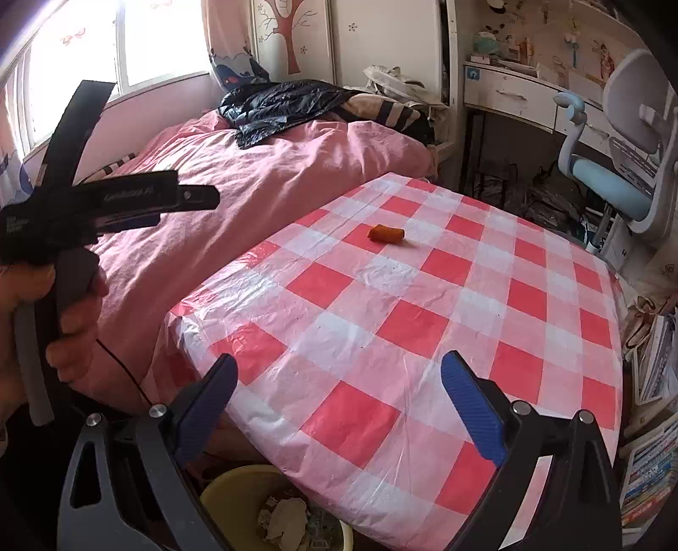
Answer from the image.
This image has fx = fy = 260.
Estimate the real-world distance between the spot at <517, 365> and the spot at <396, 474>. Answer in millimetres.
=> 147 mm.
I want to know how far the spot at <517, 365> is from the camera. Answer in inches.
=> 7.6 in.
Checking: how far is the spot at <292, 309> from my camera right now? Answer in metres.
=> 0.258 m.
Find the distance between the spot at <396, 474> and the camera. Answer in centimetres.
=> 14.0 cm.
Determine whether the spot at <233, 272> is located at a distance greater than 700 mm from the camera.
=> No.
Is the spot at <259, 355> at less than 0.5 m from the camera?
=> Yes.
